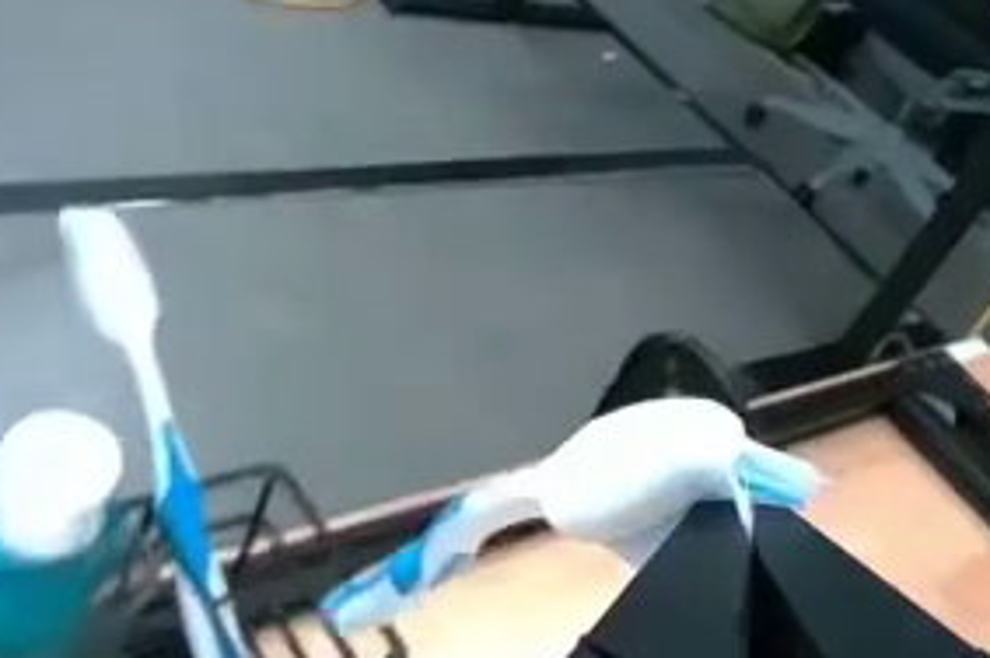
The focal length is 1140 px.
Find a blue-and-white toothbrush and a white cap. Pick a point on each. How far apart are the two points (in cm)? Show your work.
Blue-and-white toothbrush: pixel (110, 271), depth ≈ 24.5 cm
White cap: pixel (54, 463), depth ≈ 22.4 cm
Offset across the image ≈ 4.0 cm
Depth offset = 24.5 - 22.4 = 2.1 cm
Total distance = √(offset across the image² + depth offset²) = √(4.0² + 2.1²) = 4.5 cm
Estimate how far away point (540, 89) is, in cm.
284.5
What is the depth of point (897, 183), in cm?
319.2
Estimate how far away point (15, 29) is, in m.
2.061
